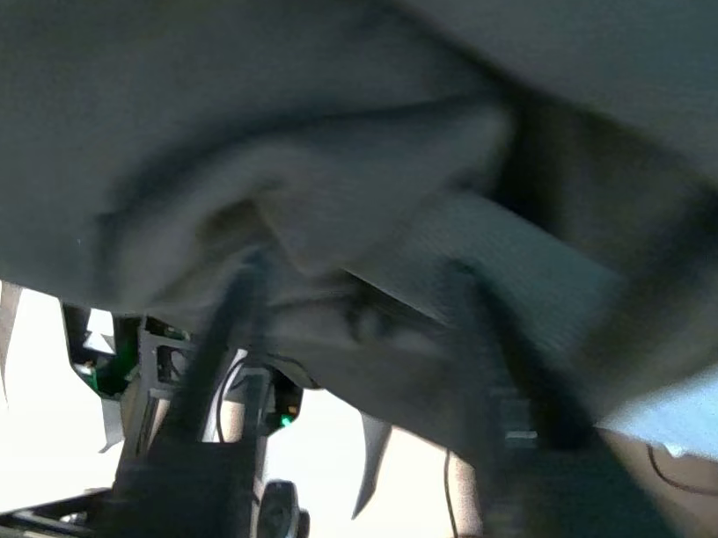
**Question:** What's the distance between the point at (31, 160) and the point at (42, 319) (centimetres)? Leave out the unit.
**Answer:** 67.2

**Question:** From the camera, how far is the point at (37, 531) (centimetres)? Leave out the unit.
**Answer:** 43.4

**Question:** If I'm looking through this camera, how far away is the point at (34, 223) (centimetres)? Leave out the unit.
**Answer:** 15.8

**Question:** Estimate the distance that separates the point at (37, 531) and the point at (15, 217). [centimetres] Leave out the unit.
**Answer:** 39.4

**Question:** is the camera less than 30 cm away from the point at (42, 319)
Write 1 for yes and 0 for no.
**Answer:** 0

